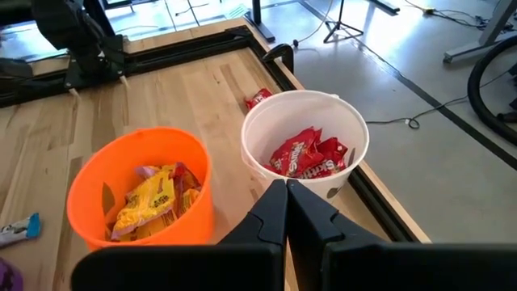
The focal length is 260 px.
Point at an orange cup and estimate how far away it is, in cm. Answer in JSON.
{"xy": [160, 145], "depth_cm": 33.3}
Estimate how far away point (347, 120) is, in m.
0.33
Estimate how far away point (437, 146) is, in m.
1.52
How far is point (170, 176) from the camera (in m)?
0.32
